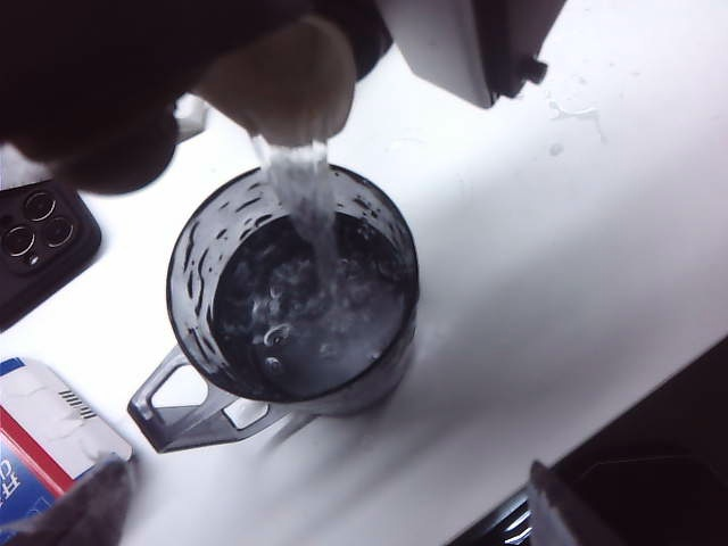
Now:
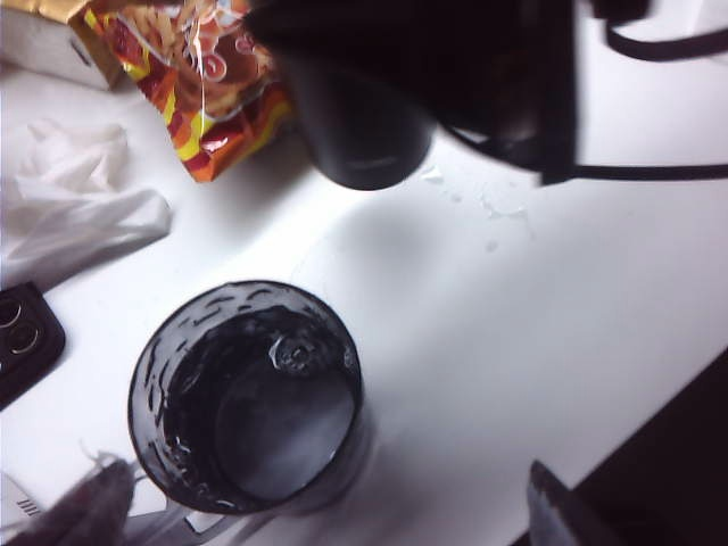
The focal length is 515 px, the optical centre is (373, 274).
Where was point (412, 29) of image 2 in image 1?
out of view
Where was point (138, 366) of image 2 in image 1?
[175, 249]
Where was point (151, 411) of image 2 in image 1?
[191, 298]
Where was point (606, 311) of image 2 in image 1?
[681, 223]
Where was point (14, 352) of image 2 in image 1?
[50, 245]
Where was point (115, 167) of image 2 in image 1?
hidden
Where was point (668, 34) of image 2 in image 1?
out of view
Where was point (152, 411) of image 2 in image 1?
[192, 298]
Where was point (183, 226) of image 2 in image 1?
[220, 121]
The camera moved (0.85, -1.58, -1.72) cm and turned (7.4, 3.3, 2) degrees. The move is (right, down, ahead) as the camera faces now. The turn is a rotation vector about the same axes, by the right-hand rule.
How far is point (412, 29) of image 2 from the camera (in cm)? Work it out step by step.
Same point in image 1: out of view, so can't triangulate
Depth by eye ≈ 13.3 cm
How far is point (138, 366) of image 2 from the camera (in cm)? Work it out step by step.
Same point in image 1: (175, 249)
Lens distortion: small
With the camera's turn undone = (175, 249) rotated by (-7.4, -3.3, -2) degrees = (140, 323)
Parallax in y = 323 − 366 = -43 px
Pixels from centre = 323 − 274 = 49 px
Depth = (focal length × move down − pixels from centre × move ahead) ÷ parallax = (515 × (-1.58) − 49 × (-1.72)) ÷ (-43) = (-813.7 − (-84.28)) ÷ (-43) = -729.42 ÷ (-43) = 17.0 cm
